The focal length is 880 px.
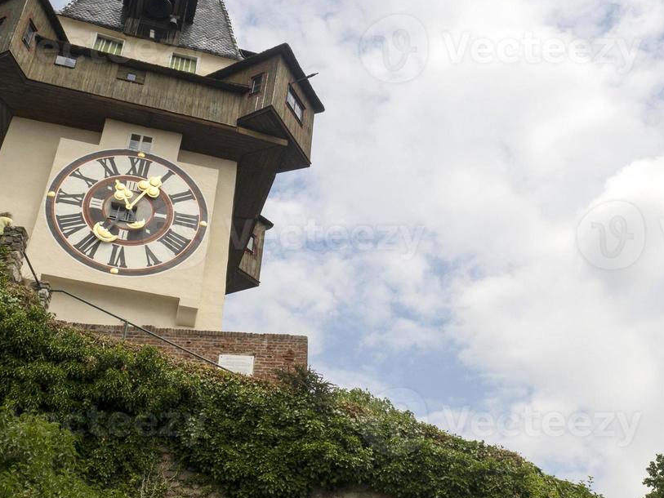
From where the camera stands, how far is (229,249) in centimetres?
2484

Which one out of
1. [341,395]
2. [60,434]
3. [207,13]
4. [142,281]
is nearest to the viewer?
[60,434]

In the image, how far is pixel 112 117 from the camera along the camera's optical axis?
73.6 ft

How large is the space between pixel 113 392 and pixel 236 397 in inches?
70.2

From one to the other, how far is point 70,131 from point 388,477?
13.9 m

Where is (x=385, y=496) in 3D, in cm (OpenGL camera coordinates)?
(81, -372, -1310)

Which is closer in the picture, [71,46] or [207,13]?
[71,46]

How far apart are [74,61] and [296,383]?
12.4m

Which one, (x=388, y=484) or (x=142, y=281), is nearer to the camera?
(x=388, y=484)

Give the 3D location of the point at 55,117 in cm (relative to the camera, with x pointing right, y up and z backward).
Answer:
(-695, 332, -2264)

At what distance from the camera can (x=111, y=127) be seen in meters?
22.4

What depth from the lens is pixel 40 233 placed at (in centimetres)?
1997

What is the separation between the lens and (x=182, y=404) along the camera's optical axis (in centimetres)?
1314

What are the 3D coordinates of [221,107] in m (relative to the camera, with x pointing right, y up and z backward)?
(-2.82, 3.63, -22.77)

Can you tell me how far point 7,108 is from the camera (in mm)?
22568

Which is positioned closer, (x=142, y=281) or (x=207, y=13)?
(x=142, y=281)

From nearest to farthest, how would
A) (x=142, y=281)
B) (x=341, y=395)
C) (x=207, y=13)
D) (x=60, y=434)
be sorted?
(x=60, y=434), (x=341, y=395), (x=142, y=281), (x=207, y=13)

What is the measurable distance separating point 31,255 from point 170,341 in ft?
19.3

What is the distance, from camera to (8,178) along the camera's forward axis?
844 inches

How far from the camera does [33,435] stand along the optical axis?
1041cm

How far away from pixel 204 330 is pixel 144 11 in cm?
1290

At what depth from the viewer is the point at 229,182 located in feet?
75.0

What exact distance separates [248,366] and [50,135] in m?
10.2
